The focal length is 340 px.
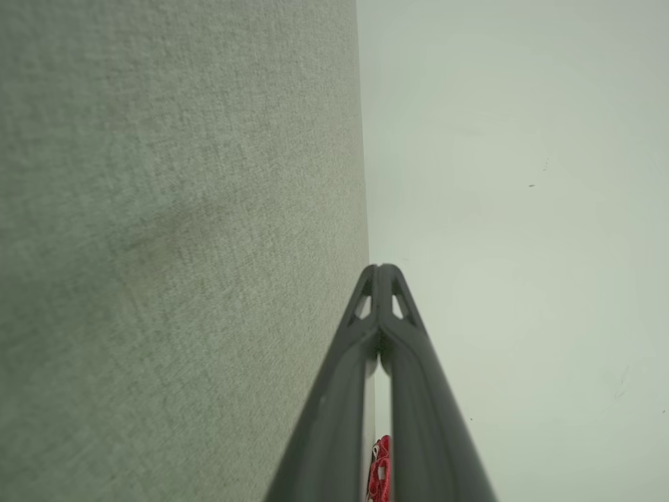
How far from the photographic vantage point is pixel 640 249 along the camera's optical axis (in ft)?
1.10

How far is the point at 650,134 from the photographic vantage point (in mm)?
312

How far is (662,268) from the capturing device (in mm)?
332

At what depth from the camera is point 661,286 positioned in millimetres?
337

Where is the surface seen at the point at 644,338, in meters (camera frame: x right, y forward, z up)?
(0.366, 0.358, -0.105)

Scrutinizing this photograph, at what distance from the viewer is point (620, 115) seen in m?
0.31

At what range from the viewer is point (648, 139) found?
1.026 feet

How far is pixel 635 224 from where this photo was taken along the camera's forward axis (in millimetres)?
333

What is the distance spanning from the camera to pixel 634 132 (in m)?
0.31

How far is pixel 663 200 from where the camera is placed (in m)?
0.32
